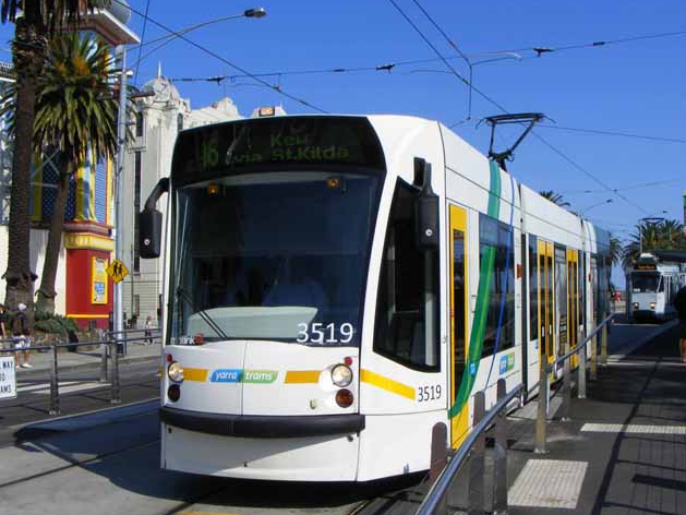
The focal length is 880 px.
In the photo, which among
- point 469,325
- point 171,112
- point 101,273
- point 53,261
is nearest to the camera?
point 469,325

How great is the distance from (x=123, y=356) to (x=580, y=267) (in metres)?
16.0

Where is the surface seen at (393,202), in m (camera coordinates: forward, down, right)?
(7.00, -0.44, 0.40)

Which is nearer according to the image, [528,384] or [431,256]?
[431,256]

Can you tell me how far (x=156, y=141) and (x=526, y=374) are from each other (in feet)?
145

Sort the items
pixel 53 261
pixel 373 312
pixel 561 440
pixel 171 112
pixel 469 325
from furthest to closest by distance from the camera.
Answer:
pixel 171 112
pixel 53 261
pixel 561 440
pixel 469 325
pixel 373 312

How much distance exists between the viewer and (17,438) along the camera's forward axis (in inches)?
429

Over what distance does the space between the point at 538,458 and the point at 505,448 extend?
2.38m

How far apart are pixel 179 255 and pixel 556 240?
8.60 m

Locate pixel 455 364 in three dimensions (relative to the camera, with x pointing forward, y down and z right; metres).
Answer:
(7.77, 0.95, 0.99)

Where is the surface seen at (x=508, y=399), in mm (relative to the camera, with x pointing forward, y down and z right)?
(6686, 1080, 1258)

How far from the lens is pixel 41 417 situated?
42.3 feet

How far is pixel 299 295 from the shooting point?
694cm

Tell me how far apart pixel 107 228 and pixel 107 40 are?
9.35 m

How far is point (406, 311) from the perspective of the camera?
7.09m

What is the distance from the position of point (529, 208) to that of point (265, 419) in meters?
6.66

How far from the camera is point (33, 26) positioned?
83.3 feet

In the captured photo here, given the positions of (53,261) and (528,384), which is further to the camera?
(53,261)

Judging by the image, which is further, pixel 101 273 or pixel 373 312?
pixel 101 273

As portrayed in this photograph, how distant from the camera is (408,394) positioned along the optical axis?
23.0 feet

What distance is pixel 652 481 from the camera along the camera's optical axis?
25.7ft

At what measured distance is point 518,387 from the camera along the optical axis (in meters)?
7.04

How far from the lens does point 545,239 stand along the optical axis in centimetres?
1352
